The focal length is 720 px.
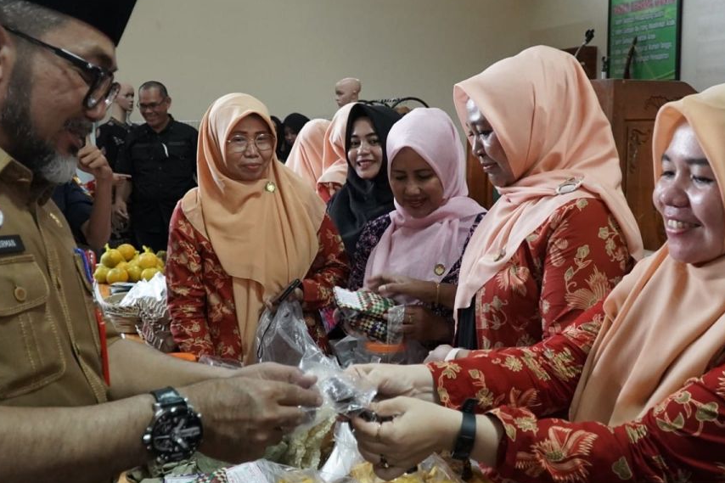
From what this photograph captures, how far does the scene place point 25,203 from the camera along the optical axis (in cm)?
119

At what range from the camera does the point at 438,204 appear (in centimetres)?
267

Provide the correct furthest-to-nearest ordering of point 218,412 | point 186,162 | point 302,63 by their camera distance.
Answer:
point 302,63, point 186,162, point 218,412

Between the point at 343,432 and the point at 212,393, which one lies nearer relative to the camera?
the point at 212,393

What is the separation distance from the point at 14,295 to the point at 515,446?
0.91 m

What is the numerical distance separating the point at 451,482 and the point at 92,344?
0.72 meters

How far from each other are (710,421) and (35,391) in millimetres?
1102

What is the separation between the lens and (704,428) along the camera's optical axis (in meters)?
1.26

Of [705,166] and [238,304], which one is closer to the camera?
[705,166]

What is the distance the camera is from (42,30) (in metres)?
1.15

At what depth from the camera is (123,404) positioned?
104 cm

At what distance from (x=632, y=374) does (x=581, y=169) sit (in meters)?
0.77

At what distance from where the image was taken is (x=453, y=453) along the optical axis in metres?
1.40

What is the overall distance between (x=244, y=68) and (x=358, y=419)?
6.93 meters

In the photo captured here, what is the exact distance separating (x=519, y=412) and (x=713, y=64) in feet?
18.8

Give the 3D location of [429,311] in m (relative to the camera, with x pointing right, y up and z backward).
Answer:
(0.22, -0.23, -2.40)

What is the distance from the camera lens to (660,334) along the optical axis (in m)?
1.48

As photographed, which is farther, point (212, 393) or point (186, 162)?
point (186, 162)

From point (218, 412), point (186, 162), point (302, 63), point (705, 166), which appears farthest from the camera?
point (302, 63)

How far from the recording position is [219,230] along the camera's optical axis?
2.69 m

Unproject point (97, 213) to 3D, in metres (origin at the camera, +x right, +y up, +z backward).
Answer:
(-1.23, 0.13, -3.28)

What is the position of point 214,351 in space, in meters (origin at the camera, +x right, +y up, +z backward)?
(-0.54, -0.40, -2.62)

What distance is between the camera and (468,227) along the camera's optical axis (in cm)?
260
